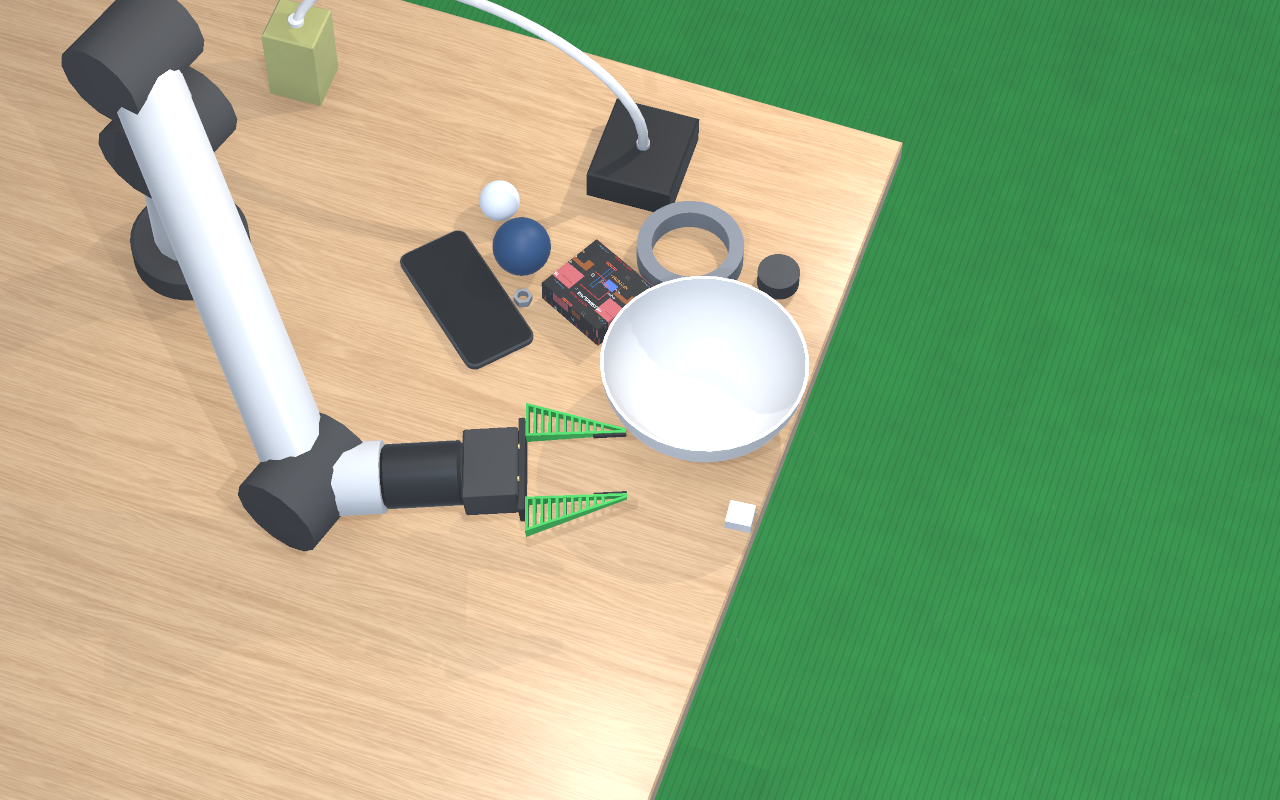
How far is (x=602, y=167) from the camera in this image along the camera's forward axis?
2933 millimetres

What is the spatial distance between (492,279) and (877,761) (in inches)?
39.75

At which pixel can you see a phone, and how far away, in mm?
[466,299], 2884 mm

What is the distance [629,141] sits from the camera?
295.0 centimetres

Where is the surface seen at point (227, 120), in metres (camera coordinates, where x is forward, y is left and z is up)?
(2.750, 0.380, 0.257)

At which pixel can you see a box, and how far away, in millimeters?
(593, 289), 2867 millimeters

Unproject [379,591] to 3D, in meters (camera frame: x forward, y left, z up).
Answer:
(2.721, 0.237, -0.174)

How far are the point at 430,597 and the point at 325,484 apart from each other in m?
0.14

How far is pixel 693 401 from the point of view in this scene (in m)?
2.83

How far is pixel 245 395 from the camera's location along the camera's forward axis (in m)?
2.69

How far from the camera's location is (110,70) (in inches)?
103.11

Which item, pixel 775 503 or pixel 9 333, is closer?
pixel 9 333

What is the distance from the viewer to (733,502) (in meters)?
2.76

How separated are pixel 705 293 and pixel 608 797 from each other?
1.662ft

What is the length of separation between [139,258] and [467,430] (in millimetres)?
397

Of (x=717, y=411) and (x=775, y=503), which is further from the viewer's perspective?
(x=775, y=503)

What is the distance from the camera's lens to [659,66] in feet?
13.75

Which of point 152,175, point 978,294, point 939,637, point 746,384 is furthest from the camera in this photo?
point 978,294

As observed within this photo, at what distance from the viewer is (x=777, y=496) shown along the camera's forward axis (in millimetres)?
3819
